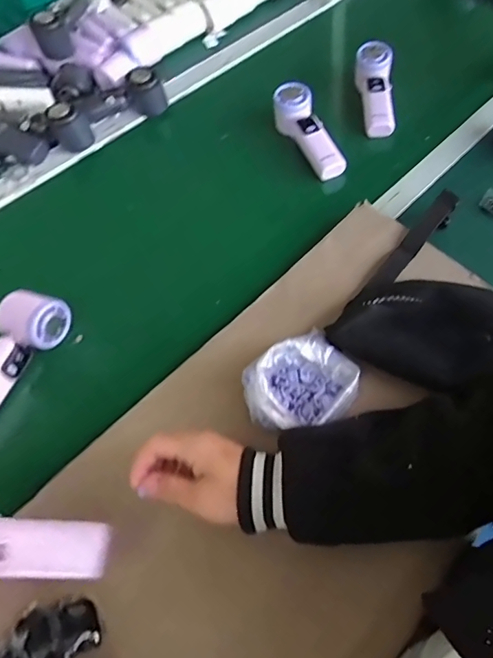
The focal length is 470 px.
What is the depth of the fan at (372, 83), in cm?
77.6
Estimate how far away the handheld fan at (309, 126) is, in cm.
72.7
